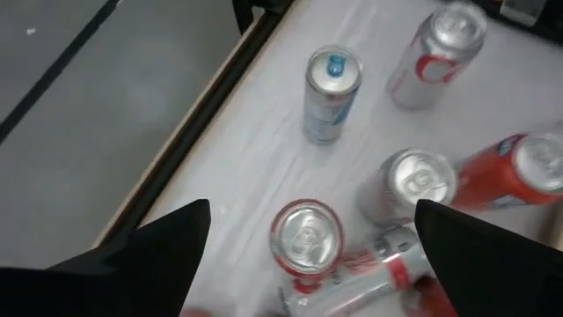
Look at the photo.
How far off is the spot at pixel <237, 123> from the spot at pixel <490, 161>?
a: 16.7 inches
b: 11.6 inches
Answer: b
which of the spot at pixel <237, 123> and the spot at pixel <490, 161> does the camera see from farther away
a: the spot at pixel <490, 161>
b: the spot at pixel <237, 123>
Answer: b
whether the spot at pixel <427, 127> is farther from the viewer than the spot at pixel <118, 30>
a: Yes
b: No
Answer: b
